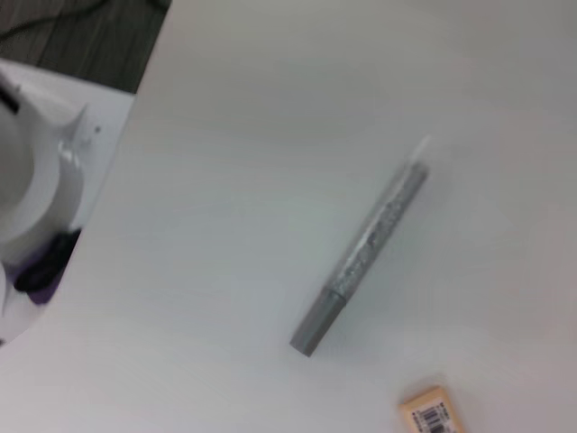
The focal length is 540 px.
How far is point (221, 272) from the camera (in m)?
0.274
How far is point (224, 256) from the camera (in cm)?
27.6
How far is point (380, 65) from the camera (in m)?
0.307
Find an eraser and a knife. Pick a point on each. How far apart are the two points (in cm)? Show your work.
Eraser: pixel (433, 412), depth ≈ 25.9 cm
Knife: pixel (364, 253), depth ≈ 27.0 cm
Offset across the image ≈ 8.0 cm
Depth offset = 27.0 − 25.9 = 1.1 cm
Straight-line distance = √(offset across the image² + depth offset²) = √(8.0² + 1.1²) = 8.1 cm
